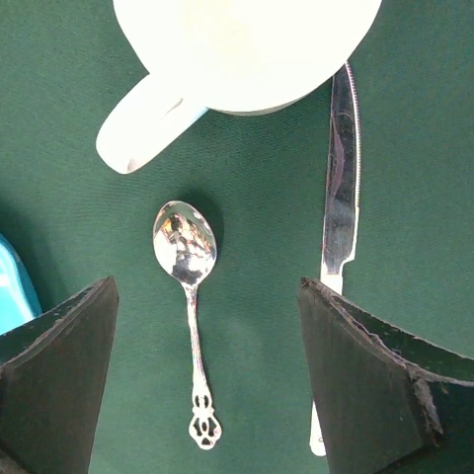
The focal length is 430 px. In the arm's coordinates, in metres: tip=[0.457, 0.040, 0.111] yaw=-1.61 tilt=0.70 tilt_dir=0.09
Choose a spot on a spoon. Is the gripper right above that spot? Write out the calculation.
Spoon: at (183, 234)
Spot straight below the gripper: (226, 235)
Error right in the image: about -0.021 m
Error up in the image: about 0.004 m
Image right, in the arm's axes = (cos(yaw), sin(yaw)) = (cos(-1.61), sin(-1.61)) = (-0.039, -0.999)
Image up, in the arm's axes = (-sin(yaw), cos(yaw)) = (0.999, -0.039)
Move = error right * image right + error up * image up = -0.021 * (-0.039, -0.999) + 0.004 * (0.999, -0.039) = (0.005, 0.021) m
New position = tip + move = (0.457, 0.040) + (0.005, 0.021) = (0.462, 0.061) m
Distance to move = sqrt(0.005^2 + 0.021^2) = 0.022 m
Lined up (within 0.02 m)? 0.022 >= 0.02, so no
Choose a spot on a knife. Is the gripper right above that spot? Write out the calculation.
Knife: at (345, 133)
Spot straight below the gripper: (226, 235)
Error right in the image: about 0.061 m
Error up in the image: about 0.055 m
Image right, in the arm's axes = (cos(yaw), sin(yaw)) = (cos(-1.61), sin(-1.61)) = (-0.039, -0.999)
Image up, in the arm's axes = (-sin(yaw), cos(yaw)) = (0.999, -0.039)
Move = error right * image right + error up * image up = 0.061 * (-0.039, -0.999) + 0.055 * (0.999, -0.039) = (0.053, -0.063) m
New position = tip + move = (0.457, 0.040) + (0.053, -0.063) = (0.510, -0.023) m
Distance to move = sqrt(0.053^2 + (-0.063)^2) = 0.082 m
Lined up (within 0.02 m)? 0.082 >= 0.02, so no
